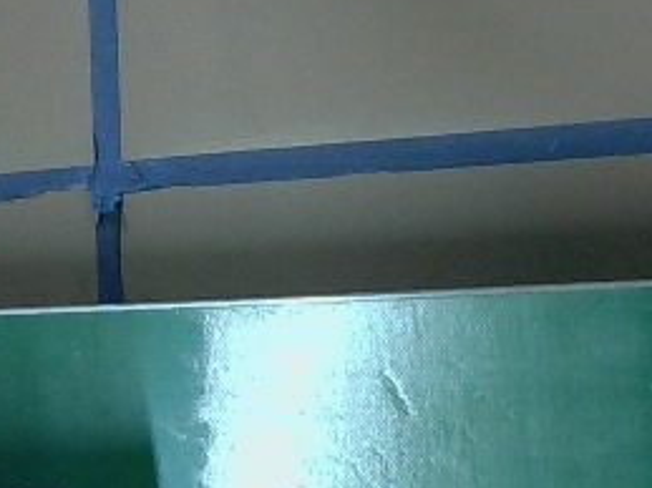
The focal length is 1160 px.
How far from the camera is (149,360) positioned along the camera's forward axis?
0.29m

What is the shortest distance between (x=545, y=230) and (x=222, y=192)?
0.331 feet

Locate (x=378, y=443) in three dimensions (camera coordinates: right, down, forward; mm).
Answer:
(12, 46, 268)

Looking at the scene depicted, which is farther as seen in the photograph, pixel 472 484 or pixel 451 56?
pixel 451 56

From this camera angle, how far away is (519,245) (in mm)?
327

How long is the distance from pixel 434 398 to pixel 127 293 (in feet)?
0.47

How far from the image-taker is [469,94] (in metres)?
0.33

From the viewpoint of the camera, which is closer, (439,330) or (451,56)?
(439,330)

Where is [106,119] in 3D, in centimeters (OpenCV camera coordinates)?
(-6.9, -4.0, 37.7)

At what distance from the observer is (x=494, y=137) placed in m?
0.33

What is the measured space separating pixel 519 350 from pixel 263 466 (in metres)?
0.07

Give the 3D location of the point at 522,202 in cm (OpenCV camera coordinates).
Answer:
(5.6, -1.2, 32.7)

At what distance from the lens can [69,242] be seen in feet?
1.26

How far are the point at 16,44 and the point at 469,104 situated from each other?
6.09 inches

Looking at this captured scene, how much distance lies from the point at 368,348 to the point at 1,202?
0.17m

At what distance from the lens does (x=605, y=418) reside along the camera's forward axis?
24.9cm

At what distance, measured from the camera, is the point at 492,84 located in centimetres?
33.0

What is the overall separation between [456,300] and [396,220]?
0.08 m

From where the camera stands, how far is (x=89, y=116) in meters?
0.38

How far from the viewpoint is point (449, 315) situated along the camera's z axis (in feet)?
0.86
